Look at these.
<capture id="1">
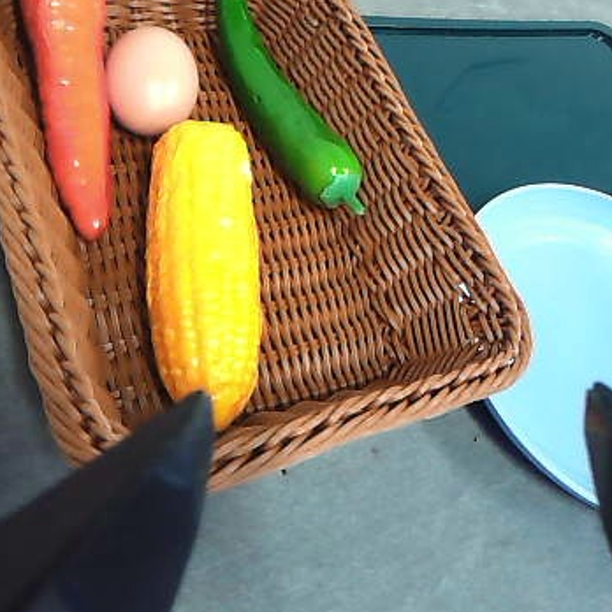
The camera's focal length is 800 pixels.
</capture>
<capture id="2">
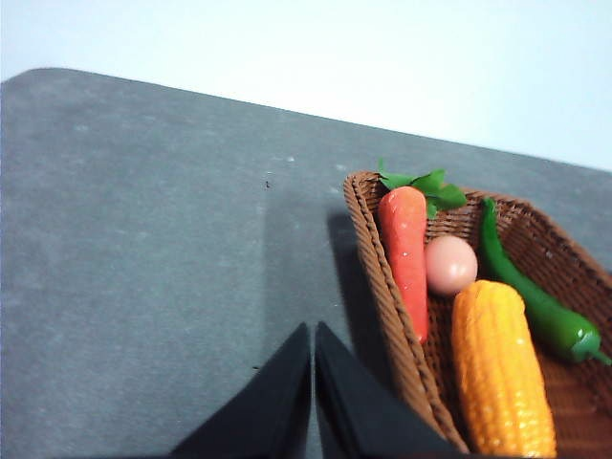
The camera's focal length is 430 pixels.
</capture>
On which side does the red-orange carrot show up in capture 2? right
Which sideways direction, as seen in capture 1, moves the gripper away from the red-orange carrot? right
